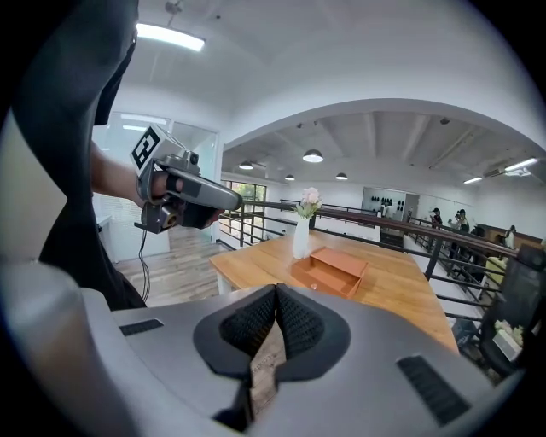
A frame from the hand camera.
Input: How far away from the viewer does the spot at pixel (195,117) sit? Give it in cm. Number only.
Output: 203
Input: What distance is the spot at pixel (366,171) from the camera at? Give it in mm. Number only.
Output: 4654
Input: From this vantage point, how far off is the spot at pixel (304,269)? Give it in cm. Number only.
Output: 60
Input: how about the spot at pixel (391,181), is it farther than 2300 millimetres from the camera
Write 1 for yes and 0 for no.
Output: 1
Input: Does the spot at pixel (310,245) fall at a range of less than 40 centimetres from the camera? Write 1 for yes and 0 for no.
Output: 0
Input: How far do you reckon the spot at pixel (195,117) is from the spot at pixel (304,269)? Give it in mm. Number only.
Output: 3316
